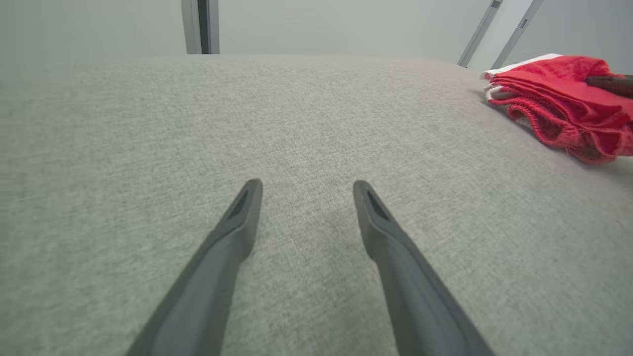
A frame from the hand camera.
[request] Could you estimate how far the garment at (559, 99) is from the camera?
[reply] Its depth is about 22.2 centimetres.
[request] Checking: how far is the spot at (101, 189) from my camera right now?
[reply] It's roughly 10.1 centimetres from the lens.
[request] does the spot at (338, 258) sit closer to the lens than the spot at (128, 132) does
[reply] yes
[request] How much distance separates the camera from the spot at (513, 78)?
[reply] Close to 25.8 centimetres.
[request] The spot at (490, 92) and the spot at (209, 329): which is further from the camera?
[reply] My answer is the spot at (490, 92).
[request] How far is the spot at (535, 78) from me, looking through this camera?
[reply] Its depth is about 24.6 centimetres.
